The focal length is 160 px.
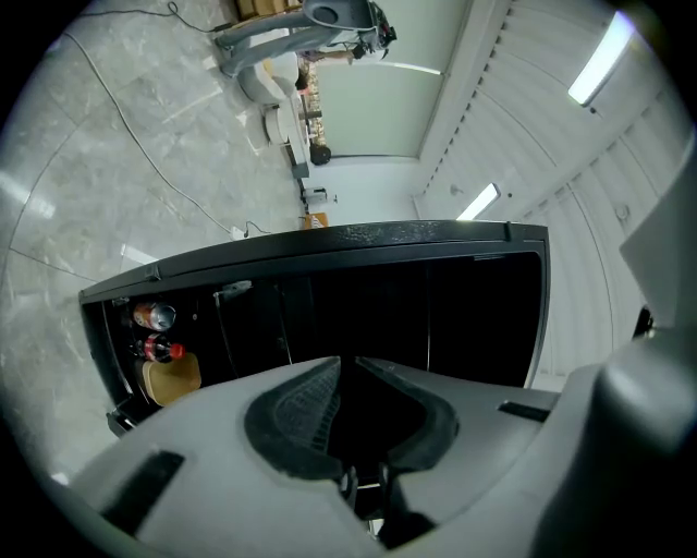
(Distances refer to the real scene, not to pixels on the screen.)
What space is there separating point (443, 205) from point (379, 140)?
173.2cm

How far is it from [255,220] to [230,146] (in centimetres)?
65.1

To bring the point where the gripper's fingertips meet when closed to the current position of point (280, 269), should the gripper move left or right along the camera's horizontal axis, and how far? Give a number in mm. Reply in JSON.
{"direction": "left", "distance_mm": 59}

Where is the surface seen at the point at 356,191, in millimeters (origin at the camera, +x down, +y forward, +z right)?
(-1963, 3457, 200)

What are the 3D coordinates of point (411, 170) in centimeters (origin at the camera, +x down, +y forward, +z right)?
(-224.1, 294.6, 131.5)

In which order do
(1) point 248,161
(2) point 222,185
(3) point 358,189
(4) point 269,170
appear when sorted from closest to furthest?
1. (2) point 222,185
2. (1) point 248,161
3. (4) point 269,170
4. (3) point 358,189

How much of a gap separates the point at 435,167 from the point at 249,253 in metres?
3.94

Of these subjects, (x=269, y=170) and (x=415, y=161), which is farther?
(x=415, y=161)

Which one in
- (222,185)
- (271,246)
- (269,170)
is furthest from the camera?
(269,170)

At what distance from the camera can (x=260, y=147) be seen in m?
1.38

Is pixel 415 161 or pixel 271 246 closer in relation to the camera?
pixel 271 246

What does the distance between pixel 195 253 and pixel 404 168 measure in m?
3.79

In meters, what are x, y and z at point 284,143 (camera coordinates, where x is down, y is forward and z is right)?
(-1.842, 1.796, -0.857)

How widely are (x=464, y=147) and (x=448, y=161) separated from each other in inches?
19.40

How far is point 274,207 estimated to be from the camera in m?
1.79

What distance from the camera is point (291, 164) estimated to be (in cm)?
257.4

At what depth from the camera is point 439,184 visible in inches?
110.01

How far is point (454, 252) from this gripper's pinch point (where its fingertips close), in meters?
0.11

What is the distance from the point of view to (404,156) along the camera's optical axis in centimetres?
281.7

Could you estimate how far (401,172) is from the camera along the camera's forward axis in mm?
3002

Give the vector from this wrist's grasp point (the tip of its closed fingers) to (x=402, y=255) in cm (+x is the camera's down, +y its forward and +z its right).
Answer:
(-7.1, 1.0, 3.3)

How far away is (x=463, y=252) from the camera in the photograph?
0.12m

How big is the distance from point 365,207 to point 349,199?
419mm

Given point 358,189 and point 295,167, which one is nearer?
point 295,167

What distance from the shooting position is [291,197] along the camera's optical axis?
2.55 metres

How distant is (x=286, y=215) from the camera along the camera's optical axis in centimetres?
226.2
